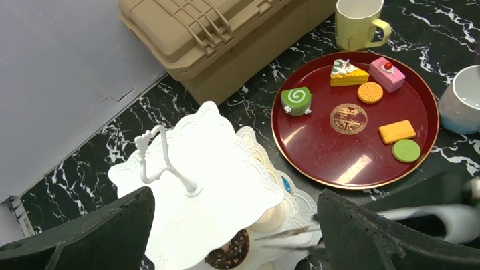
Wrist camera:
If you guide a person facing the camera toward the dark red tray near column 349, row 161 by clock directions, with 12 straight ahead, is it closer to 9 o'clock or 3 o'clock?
9 o'clock.
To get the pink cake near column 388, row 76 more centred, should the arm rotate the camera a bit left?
No.
